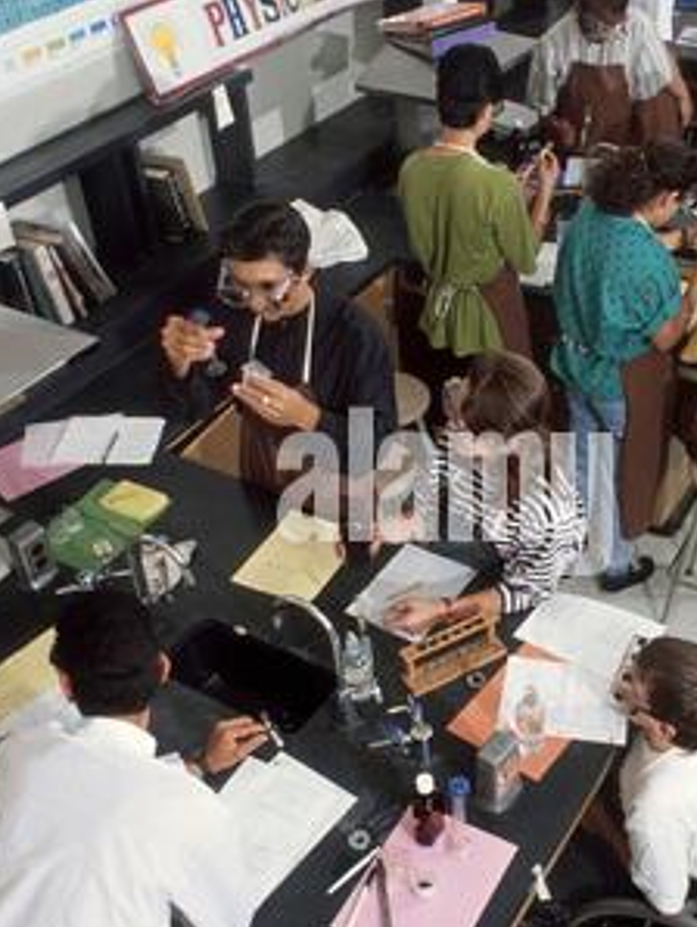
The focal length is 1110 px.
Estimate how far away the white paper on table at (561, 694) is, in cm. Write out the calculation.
Endpoints: (499, 703), (626, 725)
Physical span ≈ 26.5 cm
Apparent span = √((626 - 499)² + (725 - 703)²) = 129 px
Depth = focal length × physical span / apparent span = 1110 × 26.5 / 129 = 228.0 cm
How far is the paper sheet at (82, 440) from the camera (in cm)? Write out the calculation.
Endpoints: (50, 463), (123, 417)
Physical span ≈ 23.4 cm
Apparent span = √((123 - 50)² + (463 - 417)²) = 86 px
Depth = focal length × physical span / apparent span = 1110 × 23.4 / 86 = 302.0 cm
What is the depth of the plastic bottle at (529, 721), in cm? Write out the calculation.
Endpoints: (528, 689), (531, 754)
Physical span ≈ 13.1 cm
Apparent span = √((531 - 528)² + (754 - 689)²) = 65 px
Depth = focal length × physical span / apparent span = 1110 × 13.1 / 65 = 223.7 cm
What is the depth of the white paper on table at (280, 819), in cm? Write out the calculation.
Endpoints: (354, 794), (252, 902)
Physical span ≈ 28.0 cm
Apparent span = √((354 - 252)² + (902 - 794)²) = 149 px
Depth = focal length × physical span / apparent span = 1110 × 28.0 / 149 = 208.6 cm
